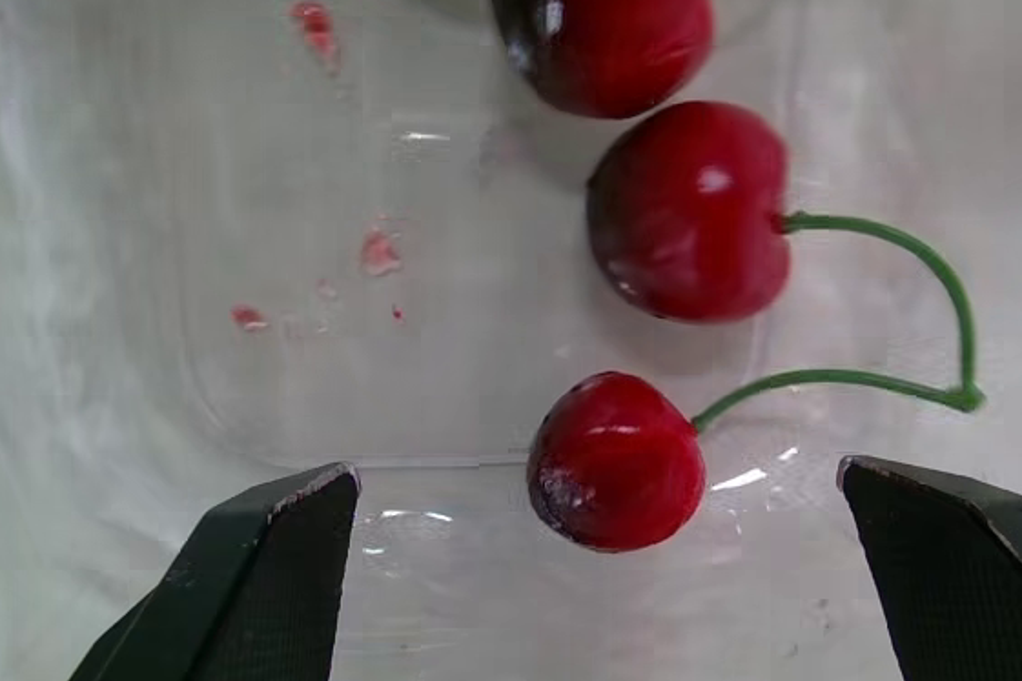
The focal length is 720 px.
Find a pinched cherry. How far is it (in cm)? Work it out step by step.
Position in the image: (616, 461)
Endpoints: (552, 410), (678, 528)
Size in the image = √((678 - 552)² + (528 - 410)²) = 173 px
Actual size ≈ 2.6 cm
Depth = focal length · actual size / size in the image = 720 · 2.6 / 173 = 10.8 cm
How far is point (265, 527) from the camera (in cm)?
7.2
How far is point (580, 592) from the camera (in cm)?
13.3
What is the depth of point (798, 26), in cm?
11.1
